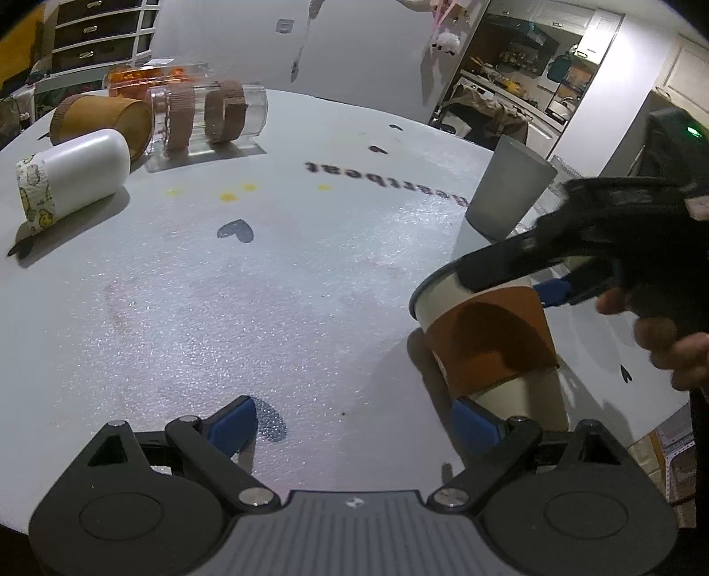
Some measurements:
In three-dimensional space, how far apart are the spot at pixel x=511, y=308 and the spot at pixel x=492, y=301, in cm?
Looks like 1.1 cm.
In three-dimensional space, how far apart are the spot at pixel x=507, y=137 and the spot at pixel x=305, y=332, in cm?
Looks like 32.0 cm.
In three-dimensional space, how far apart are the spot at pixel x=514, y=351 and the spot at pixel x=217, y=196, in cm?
Looks like 25.6 cm.
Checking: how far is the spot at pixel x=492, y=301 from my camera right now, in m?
Close to 0.158 m.
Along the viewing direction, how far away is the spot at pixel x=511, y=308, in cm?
About 15.7 cm.
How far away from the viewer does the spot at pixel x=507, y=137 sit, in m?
Its depth is about 0.307 m.
